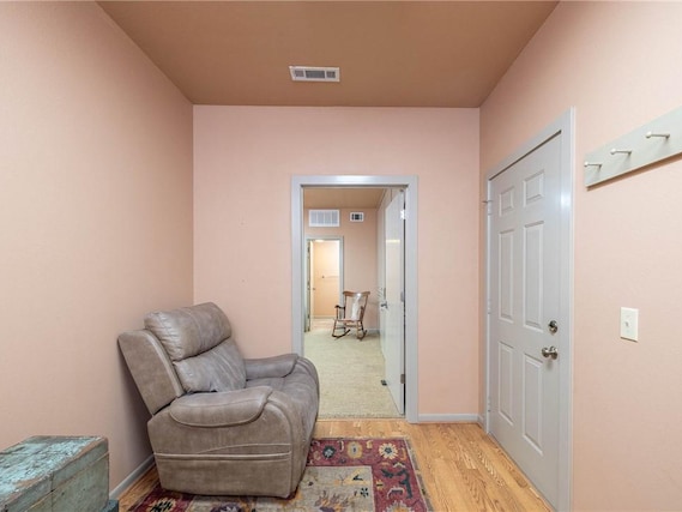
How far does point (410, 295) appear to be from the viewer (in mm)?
2748

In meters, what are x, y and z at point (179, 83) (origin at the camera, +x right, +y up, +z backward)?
(-1.20, 1.29, -2.43)

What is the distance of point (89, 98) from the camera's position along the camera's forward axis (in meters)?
1.66

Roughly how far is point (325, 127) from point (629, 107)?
2025 mm

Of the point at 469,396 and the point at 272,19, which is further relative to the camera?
the point at 469,396

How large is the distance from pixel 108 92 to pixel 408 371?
110 inches

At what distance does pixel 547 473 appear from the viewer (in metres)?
1.77

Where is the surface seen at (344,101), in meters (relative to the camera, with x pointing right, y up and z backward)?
(0.03, 1.27, -2.65)

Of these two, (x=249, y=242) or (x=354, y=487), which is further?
(x=249, y=242)

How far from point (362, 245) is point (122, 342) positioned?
5.40 m

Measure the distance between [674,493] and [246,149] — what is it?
10.0ft

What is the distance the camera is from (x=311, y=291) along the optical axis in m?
7.85

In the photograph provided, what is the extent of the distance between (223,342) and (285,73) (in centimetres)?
197

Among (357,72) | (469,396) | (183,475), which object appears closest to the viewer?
(183,475)

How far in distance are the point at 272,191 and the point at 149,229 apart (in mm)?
993

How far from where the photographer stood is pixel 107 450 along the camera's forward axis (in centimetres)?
117

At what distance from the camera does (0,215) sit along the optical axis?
4.03ft

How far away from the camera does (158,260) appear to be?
7.33 feet

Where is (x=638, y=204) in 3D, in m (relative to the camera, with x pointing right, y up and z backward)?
(1.12, 0.19, -1.21)

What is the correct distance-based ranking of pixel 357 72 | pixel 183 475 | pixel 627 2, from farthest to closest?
1. pixel 357 72
2. pixel 183 475
3. pixel 627 2

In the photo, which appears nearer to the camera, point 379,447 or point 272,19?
point 272,19

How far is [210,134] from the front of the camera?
108 inches

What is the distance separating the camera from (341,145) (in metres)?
2.76
